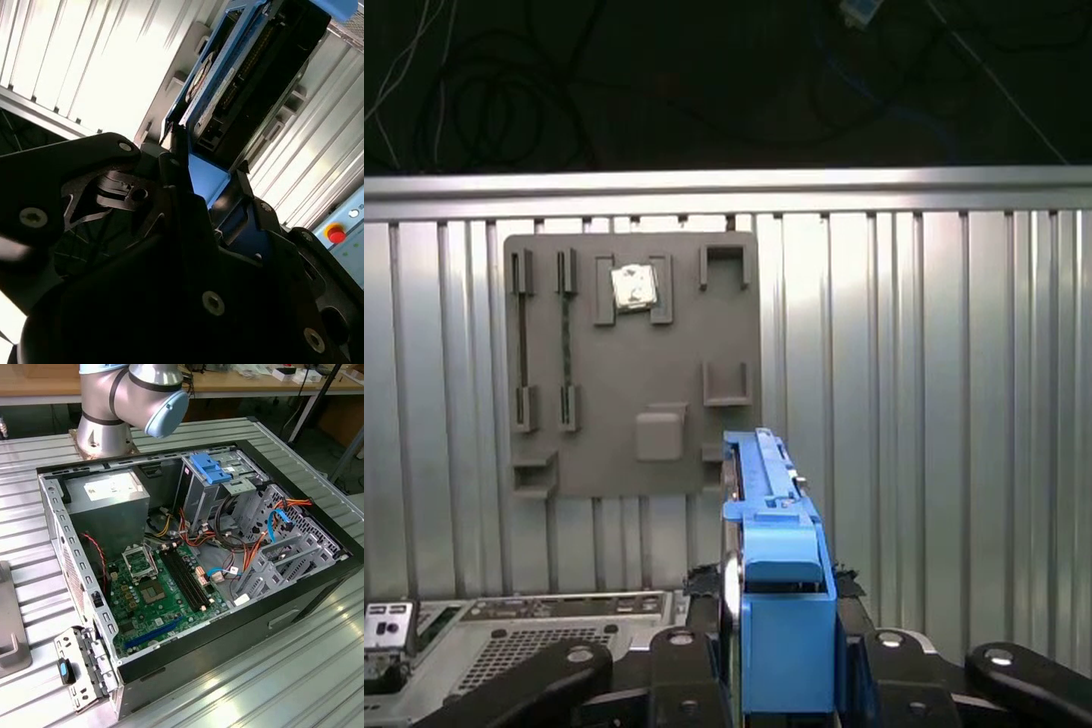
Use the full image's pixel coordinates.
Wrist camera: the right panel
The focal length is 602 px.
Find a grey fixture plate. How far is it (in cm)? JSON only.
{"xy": [629, 366], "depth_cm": 49.3}
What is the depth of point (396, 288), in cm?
49.2
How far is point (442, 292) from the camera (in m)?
0.493
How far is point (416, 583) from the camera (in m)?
0.505
